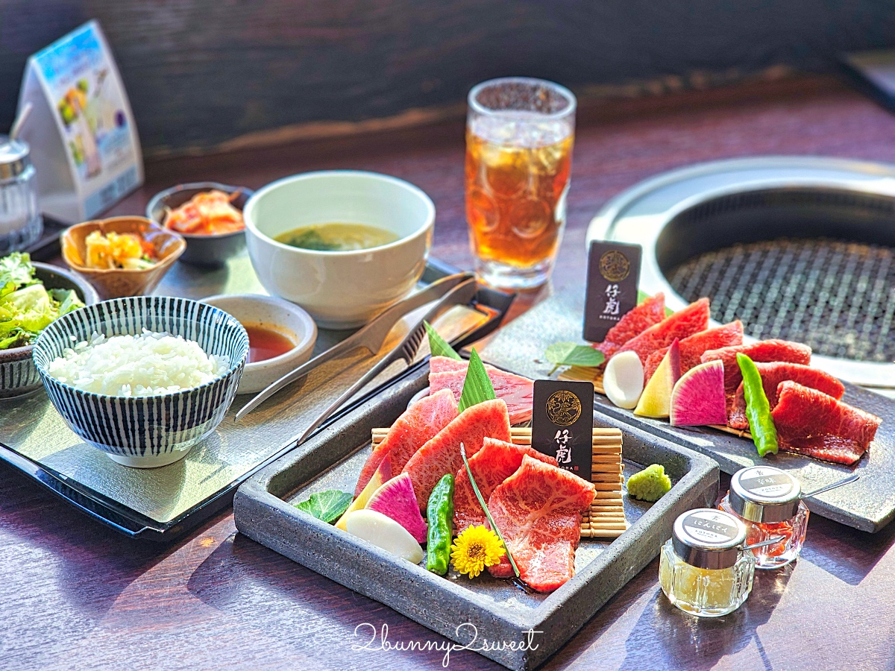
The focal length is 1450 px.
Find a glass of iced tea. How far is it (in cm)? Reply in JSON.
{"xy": [518, 177], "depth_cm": 94.7}
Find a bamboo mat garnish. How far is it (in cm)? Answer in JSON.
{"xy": [600, 478], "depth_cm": 77.2}
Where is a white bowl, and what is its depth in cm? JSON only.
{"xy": [339, 270], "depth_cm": 87.4}
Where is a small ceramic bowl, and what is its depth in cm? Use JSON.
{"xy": [145, 414], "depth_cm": 74.1}
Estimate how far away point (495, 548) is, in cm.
71.8
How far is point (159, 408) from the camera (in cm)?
74.2
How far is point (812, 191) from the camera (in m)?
1.156
